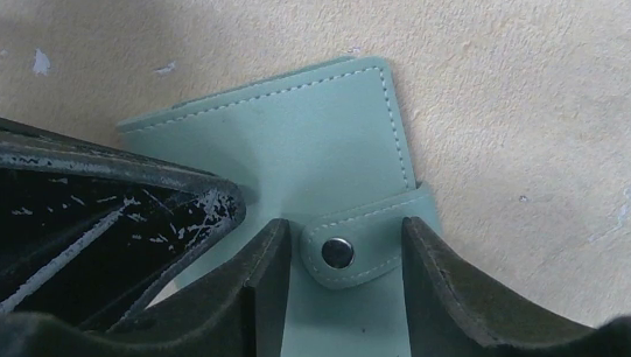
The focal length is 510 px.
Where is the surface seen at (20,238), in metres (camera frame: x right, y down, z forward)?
(-0.058, 0.012, 0.103)

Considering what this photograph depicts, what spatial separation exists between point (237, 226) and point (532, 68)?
0.100 metres

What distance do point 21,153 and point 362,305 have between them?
0.104 metres

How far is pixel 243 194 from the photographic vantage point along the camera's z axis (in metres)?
0.152

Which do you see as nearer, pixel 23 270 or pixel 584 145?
pixel 23 270

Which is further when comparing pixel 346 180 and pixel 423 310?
pixel 346 180

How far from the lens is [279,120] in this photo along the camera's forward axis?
148 mm

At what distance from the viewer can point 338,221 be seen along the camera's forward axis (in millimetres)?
151

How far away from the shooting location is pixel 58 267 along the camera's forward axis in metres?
0.108

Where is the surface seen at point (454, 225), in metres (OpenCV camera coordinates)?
(0.045, 0.015, 0.161)

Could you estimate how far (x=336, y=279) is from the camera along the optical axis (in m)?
0.154

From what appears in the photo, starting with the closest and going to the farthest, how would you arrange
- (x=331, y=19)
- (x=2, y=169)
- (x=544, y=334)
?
(x=544, y=334), (x=2, y=169), (x=331, y=19)

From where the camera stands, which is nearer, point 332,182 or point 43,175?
point 43,175

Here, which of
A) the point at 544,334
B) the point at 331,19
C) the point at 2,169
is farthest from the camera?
the point at 331,19

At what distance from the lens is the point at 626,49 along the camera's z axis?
14.4 centimetres

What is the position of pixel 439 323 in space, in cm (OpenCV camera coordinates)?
(2.1, 2.5, 8.5)

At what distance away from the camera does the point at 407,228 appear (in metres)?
0.132

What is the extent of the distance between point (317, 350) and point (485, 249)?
64 mm

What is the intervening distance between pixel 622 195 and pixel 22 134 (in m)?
0.166

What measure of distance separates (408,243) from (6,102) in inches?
4.98

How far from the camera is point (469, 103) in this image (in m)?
0.151

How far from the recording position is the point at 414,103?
0.151 m

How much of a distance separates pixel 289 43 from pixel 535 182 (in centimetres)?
8.8
